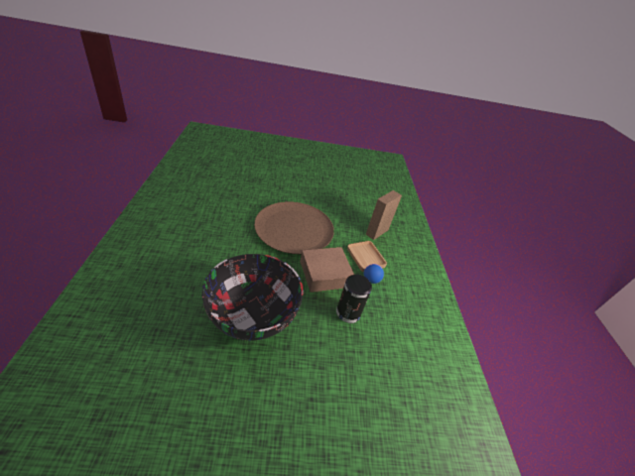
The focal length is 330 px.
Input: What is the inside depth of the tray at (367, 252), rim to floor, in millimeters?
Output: 11
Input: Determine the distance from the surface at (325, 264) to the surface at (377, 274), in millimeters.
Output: 148
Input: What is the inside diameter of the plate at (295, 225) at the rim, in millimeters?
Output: 256
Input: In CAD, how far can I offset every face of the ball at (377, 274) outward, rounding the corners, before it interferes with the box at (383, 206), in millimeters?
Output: 155
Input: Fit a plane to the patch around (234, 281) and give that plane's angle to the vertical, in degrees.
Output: 37
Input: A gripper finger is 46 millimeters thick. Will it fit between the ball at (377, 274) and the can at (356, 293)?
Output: yes
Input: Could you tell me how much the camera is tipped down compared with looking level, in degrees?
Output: 41
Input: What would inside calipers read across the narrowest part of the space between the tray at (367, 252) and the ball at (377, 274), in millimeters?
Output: 9
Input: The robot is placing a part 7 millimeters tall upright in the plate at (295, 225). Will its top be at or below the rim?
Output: yes
